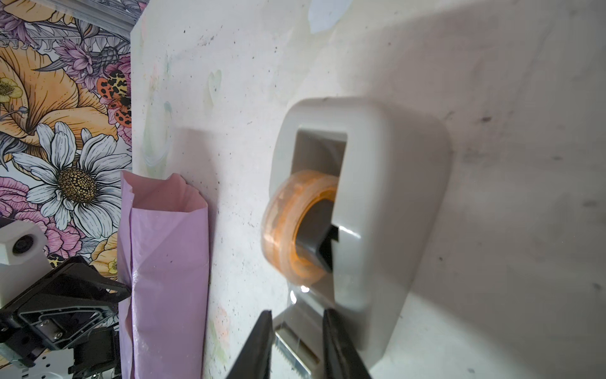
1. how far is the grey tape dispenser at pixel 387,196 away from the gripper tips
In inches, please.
2.6 inches
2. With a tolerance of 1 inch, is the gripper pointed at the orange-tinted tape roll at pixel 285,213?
No
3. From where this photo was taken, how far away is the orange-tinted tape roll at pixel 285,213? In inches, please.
2.9 inches
